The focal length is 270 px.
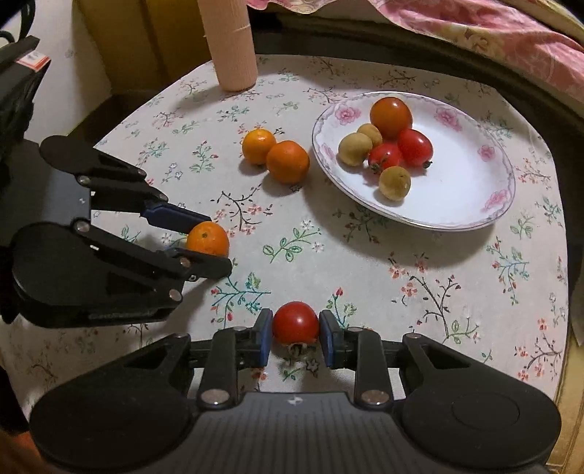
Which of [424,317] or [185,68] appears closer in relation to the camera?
[424,317]

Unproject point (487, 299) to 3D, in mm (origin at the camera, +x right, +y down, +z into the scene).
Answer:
(140, 34, 159)

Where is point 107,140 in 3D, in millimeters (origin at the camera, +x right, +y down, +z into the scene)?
(-274, -164, 304)

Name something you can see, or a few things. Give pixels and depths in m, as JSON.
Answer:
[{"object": "tomato", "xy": [296, 322], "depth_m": 0.131}]

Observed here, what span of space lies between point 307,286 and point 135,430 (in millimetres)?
150

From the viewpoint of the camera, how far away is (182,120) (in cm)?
30.4

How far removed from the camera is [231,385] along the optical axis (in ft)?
0.20

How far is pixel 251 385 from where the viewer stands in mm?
154

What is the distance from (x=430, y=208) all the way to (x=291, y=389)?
16.6 centimetres

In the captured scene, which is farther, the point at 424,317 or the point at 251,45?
the point at 251,45

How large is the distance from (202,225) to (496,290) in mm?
222

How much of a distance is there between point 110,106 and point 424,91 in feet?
3.64

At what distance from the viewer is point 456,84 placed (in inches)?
10.03

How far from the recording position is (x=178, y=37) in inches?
20.50

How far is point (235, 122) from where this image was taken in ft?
0.94

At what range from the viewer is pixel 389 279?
178 millimetres

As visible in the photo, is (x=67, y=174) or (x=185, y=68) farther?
(x=185, y=68)

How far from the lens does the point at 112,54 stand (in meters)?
0.58
